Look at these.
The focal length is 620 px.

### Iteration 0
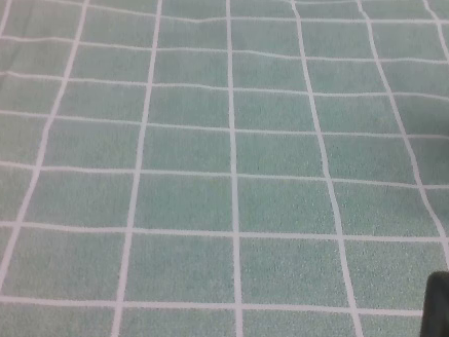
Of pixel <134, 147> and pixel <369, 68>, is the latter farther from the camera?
Yes.
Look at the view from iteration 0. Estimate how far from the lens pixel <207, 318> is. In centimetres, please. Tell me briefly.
Its depth is about 25 cm.
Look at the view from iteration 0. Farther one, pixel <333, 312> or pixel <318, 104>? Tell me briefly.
Farther: pixel <318, 104>

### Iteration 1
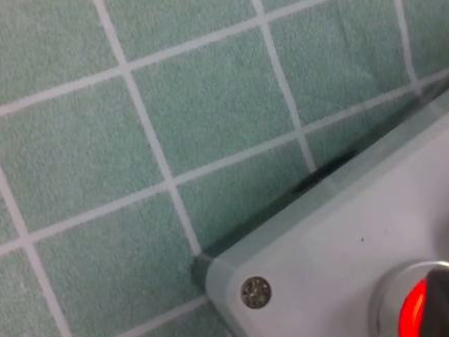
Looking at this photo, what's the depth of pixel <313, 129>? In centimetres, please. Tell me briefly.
Roughly 21 cm from the viewpoint.

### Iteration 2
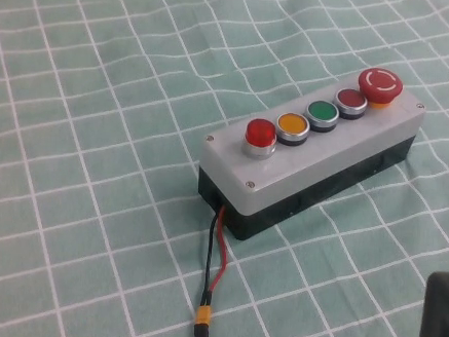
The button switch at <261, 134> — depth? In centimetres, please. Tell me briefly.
It's roughly 49 cm from the lens.
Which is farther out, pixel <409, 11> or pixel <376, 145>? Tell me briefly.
Probably pixel <409, 11>.
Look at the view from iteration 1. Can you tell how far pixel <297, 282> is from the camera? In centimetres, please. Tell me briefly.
It's 14 cm away.
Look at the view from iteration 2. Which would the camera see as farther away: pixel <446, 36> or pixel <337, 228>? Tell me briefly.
Pixel <446, 36> is the more distant one.
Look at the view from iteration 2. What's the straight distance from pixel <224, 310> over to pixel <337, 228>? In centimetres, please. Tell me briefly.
About 13 cm, straight-line.
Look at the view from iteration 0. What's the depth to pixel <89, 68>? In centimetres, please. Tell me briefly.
38 cm, roughly.
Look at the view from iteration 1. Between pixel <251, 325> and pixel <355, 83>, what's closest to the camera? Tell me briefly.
pixel <251, 325>
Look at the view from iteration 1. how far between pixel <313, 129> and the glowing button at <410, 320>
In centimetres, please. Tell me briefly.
Around 9 cm, point to point.
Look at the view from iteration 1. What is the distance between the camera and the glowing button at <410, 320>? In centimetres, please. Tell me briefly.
Estimated at 13 cm.
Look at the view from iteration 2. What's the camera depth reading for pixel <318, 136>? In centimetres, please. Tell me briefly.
It's about 52 cm away.
